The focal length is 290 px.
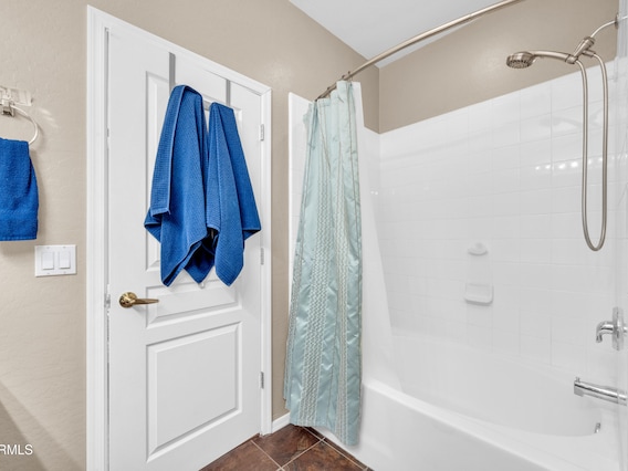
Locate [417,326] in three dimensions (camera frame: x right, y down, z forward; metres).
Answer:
(0.77, 0.68, 2.22)

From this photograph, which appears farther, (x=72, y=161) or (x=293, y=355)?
(x=293, y=355)

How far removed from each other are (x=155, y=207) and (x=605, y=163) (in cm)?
186

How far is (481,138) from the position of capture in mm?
1928

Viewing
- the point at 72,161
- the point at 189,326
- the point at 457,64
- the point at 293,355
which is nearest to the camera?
the point at 72,161

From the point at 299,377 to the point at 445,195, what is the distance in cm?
153

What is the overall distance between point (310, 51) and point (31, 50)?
1.44 m

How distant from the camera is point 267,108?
1.67 meters

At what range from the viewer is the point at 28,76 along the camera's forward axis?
988mm

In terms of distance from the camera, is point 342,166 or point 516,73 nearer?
point 342,166

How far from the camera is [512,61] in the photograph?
1.33m

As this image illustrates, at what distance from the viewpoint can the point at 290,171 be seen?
5.83ft

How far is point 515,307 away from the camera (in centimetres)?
178

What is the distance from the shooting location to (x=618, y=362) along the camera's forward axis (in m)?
1.19

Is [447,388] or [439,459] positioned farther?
[447,388]

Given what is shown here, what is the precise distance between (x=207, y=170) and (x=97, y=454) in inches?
47.3

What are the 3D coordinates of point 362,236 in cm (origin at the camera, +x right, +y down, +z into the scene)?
(23, 0, 144)

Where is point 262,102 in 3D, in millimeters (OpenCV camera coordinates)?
(-293, -755, 1664)

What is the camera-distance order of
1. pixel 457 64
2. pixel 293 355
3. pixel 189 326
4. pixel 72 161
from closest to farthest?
pixel 72 161, pixel 189 326, pixel 293 355, pixel 457 64

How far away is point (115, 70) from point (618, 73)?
6.23 ft

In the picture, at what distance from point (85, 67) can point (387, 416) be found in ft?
6.29

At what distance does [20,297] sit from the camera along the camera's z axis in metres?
0.98

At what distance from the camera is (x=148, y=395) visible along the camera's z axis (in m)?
1.25
